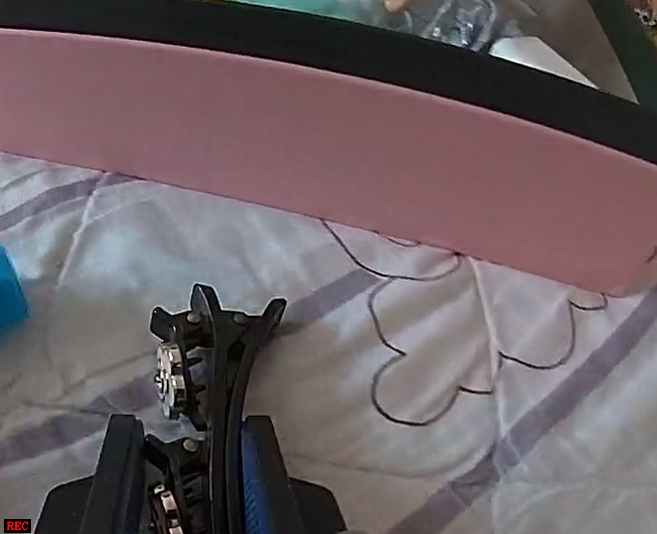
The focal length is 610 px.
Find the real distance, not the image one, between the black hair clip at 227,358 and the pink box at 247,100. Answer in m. Around 0.063 metres.
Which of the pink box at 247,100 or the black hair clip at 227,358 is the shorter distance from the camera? The black hair clip.
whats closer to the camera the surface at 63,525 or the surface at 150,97 The surface at 63,525.
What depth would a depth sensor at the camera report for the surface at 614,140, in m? Around 0.135 metres.
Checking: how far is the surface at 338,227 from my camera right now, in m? Around 0.168 metres.
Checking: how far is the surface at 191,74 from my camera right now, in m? Around 0.141 metres.
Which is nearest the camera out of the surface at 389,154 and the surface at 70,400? The surface at 70,400.
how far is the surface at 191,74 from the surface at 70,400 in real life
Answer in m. Around 0.082 metres.
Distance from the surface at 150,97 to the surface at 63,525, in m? Around 0.108 metres.
